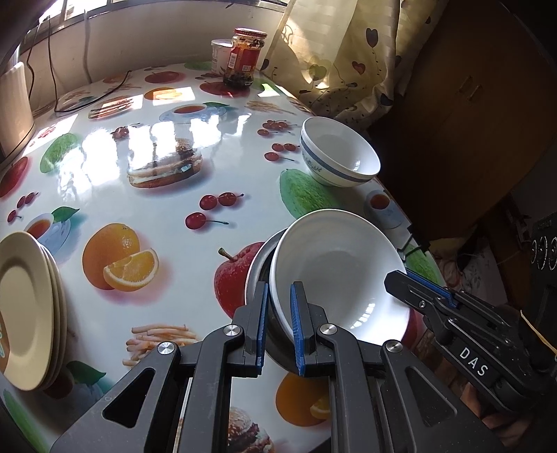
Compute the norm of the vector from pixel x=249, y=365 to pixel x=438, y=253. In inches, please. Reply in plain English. distance from pixel x=249, y=365 to pixel x=438, y=253 is roughly 40.1 inches
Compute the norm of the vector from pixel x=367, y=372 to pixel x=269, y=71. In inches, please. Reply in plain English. distance from pixel x=367, y=372 to pixel x=269, y=71 is roughly 26.6 inches
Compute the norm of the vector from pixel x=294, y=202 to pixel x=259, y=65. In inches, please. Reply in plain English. distance from pixel x=294, y=202 to pixel x=259, y=65 is roughly 20.7 inches
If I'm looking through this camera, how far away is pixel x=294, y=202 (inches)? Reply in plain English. In this image, the depth of pixel x=294, y=202 is roughly 9.7 inches.
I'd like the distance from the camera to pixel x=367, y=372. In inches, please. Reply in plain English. Pixel x=367, y=372 appears at a camera distance of 2.5 inches.
